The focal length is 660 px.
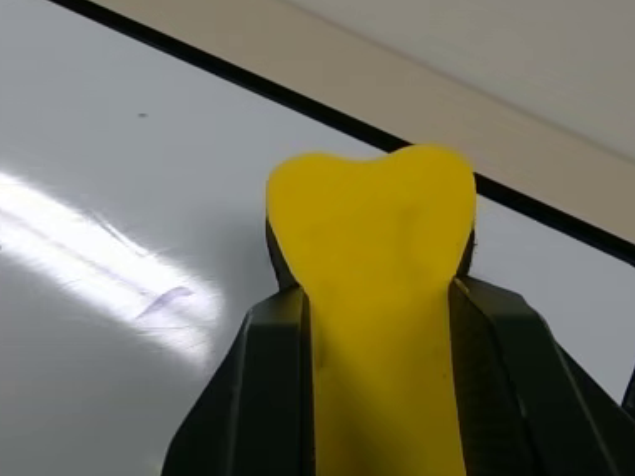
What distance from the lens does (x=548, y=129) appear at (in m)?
0.175

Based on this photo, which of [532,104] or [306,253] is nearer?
[306,253]

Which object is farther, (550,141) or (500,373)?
(550,141)

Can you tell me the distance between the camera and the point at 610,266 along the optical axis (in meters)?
0.152

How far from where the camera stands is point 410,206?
11.0 centimetres

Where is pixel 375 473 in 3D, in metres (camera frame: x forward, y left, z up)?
(0.093, -0.008, -0.033)

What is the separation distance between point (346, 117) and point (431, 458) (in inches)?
3.86

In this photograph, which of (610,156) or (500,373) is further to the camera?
(610,156)

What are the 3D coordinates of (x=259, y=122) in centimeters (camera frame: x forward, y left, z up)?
(16.2, 1.4, 2.8)

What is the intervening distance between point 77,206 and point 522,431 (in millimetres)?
107

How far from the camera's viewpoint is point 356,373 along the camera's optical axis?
0.097m

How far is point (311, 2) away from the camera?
0.187 metres

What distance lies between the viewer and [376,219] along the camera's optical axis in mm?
109

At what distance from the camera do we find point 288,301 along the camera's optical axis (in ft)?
0.312

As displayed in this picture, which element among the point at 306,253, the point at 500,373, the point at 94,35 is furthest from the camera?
the point at 94,35

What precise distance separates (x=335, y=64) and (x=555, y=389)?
0.126m

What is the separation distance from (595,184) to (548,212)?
17mm

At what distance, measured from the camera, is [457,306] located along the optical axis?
98 millimetres

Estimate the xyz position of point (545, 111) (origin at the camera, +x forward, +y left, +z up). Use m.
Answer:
(0.180, -0.062, 0.035)

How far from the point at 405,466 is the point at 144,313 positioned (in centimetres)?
6.4

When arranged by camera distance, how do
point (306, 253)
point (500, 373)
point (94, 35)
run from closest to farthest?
1. point (500, 373)
2. point (306, 253)
3. point (94, 35)

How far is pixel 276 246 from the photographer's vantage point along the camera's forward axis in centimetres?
10.9

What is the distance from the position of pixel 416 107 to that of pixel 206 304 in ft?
0.261
